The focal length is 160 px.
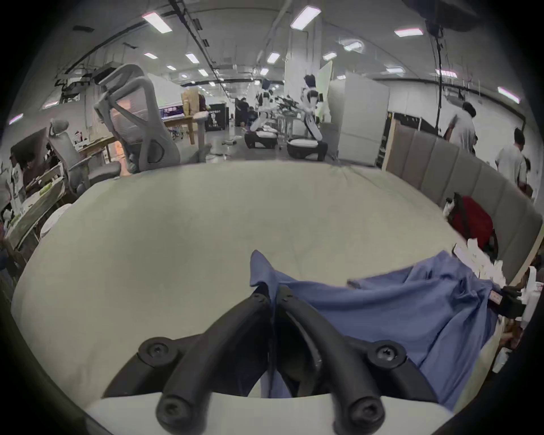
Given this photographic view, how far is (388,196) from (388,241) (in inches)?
13.53

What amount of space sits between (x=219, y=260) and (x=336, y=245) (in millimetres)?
241

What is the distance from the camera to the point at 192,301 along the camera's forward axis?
205 millimetres

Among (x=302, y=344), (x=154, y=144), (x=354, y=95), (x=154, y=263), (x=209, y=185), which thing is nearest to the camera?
(x=302, y=344)

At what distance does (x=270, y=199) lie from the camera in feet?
1.552

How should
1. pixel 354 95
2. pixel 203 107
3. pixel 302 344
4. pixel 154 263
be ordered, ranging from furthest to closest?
pixel 354 95, pixel 203 107, pixel 154 263, pixel 302 344

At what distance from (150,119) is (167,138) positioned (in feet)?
0.503

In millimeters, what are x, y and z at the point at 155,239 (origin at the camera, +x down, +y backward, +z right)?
(47, -300, -264)

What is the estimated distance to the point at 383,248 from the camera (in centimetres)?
32.6

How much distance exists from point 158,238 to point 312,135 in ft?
9.494

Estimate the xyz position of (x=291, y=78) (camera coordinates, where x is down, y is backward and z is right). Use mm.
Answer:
(-4327, -3764, 580)

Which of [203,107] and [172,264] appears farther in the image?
[203,107]

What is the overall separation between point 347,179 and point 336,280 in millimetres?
571

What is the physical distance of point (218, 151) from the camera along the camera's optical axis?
3024 millimetres

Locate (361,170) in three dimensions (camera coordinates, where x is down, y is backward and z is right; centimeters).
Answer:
(-27.9, -83.4, 52.5)

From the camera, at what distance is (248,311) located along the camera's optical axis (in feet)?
0.258

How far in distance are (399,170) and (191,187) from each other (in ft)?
3.821

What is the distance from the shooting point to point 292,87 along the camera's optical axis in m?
3.927

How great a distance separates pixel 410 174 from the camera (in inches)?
28.74

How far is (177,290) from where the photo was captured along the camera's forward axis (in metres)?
0.215

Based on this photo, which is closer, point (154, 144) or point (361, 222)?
point (361, 222)

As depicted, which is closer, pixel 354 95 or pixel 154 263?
pixel 154 263

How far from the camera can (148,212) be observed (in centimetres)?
38.0
